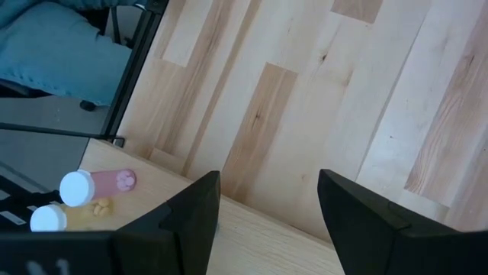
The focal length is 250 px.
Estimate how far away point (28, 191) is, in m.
1.293
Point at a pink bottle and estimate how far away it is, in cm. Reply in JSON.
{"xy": [85, 186], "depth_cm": 18.9}
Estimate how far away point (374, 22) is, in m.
0.255
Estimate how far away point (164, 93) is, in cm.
29.5
